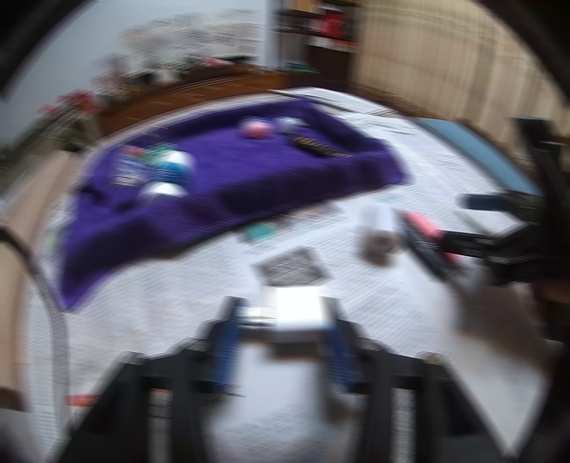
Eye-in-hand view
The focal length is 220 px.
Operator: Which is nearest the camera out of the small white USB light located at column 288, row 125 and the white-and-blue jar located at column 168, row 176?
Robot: the white-and-blue jar
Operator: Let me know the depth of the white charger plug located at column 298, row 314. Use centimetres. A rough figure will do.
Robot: 10cm
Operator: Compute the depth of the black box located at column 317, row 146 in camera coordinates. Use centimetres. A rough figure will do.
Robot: 24cm
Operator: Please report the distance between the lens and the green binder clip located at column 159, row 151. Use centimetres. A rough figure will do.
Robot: 23cm
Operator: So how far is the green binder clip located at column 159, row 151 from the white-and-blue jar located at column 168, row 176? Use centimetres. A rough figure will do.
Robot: 11cm
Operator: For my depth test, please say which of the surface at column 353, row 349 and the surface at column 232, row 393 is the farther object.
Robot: the surface at column 232, row 393
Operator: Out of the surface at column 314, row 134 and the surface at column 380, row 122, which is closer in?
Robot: the surface at column 314, row 134
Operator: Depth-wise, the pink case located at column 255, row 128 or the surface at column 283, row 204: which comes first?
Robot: the surface at column 283, row 204
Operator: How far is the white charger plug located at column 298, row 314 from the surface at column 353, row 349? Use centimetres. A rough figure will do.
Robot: 3cm
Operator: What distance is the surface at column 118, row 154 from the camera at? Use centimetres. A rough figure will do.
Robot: 23cm
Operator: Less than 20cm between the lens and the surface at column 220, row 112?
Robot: no
